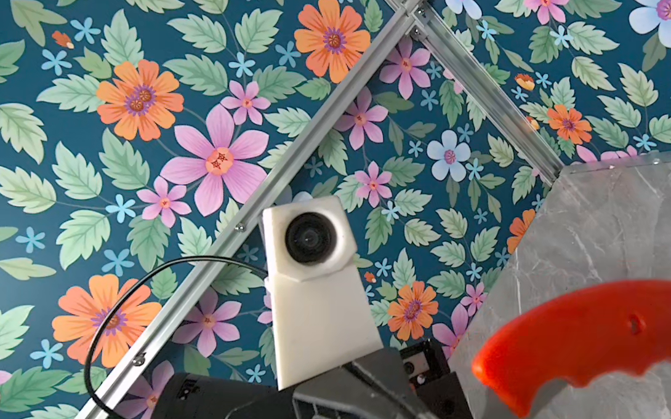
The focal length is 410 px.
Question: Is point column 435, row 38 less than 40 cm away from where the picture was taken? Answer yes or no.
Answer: No

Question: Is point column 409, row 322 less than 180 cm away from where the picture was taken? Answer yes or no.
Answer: Yes

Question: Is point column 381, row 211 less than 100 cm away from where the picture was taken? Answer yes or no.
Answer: Yes

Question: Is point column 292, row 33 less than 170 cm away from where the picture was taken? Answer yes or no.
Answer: Yes

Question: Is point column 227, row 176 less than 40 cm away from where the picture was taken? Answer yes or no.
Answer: No

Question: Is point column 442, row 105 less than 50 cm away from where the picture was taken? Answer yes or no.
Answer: No

